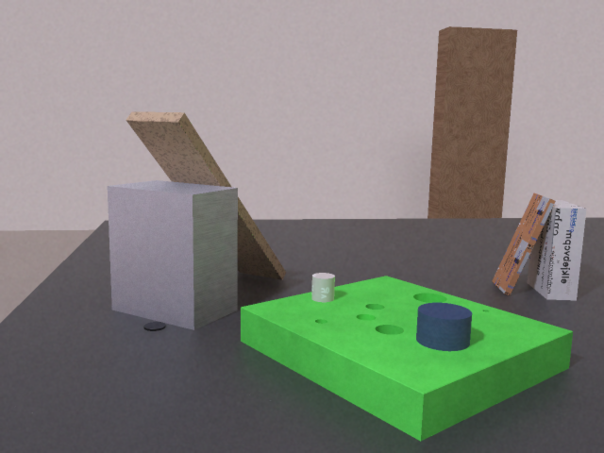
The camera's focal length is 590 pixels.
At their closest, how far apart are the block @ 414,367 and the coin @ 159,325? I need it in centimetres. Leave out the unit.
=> 7.6
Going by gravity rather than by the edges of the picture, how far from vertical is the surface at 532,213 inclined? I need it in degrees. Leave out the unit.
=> 20
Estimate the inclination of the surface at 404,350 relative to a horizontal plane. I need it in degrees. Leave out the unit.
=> 0
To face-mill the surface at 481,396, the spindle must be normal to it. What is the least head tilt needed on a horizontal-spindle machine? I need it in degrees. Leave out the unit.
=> 0
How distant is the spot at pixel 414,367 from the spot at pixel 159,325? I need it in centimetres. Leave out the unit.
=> 25.2
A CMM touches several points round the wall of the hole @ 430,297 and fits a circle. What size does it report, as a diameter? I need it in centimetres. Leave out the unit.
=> 3.0
